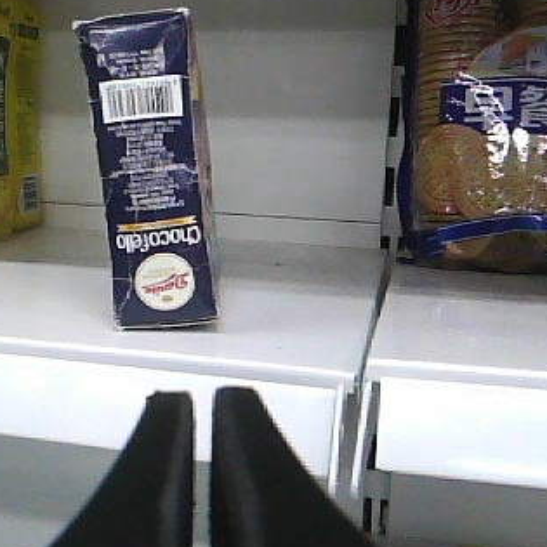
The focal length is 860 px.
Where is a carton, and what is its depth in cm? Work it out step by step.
Position in the image: (155, 162)
Edges: (131, 14), (175, 327)
Span in pixels = sqrt((175 - 131)^2 + (327 - 14)^2) = 316 px
Actual span: about 12.0 cm
Depth = focal length * actual span / span in pixels = 860 * 12.0 / 316 = 32.7 cm
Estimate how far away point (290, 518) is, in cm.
8.3
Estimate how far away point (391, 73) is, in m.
0.60
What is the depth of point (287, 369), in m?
0.29
